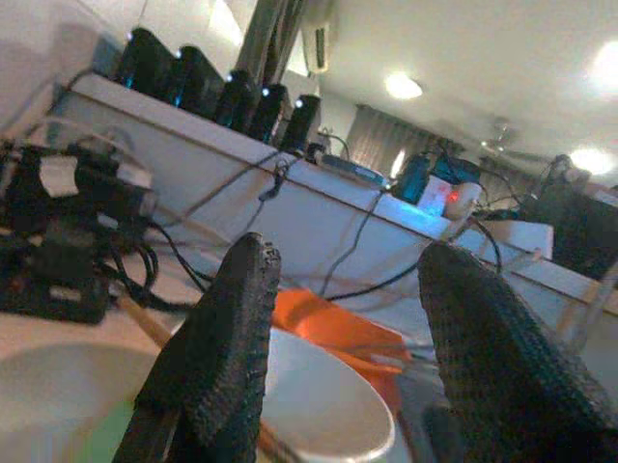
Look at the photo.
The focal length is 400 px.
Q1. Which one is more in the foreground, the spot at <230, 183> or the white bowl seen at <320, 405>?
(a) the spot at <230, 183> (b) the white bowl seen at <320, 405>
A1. b

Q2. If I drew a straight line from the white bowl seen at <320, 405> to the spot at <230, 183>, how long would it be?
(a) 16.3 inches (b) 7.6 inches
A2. a

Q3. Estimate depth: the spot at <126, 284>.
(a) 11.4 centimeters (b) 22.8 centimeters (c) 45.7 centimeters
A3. c

